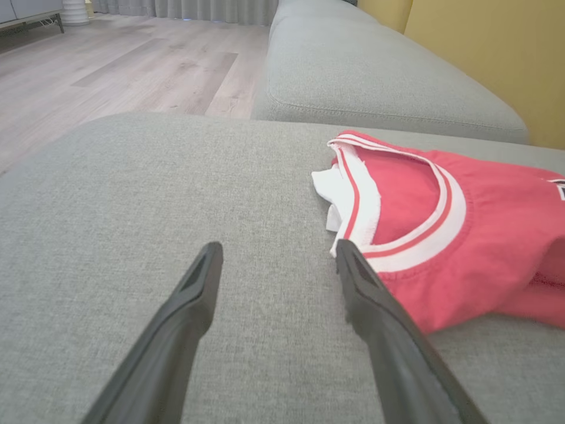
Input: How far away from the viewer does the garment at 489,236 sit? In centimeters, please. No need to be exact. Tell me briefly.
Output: The range from the camera to the garment at 489,236 is 16 cm.
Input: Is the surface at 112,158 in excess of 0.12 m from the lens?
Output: yes
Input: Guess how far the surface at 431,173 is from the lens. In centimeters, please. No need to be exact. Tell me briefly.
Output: Relative to the camera, the surface at 431,173 sits at a depth of 22 cm.
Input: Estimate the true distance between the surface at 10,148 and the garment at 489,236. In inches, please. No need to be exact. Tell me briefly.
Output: Between the surface at 10,148 and the garment at 489,236, the distance is 52 in.
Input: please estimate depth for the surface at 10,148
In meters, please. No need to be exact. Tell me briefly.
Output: The surface at 10,148 sits 0.94 m from the camera.
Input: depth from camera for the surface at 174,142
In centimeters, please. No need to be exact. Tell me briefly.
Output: In camera coordinates, the surface at 174,142 has a depth of 30 cm.
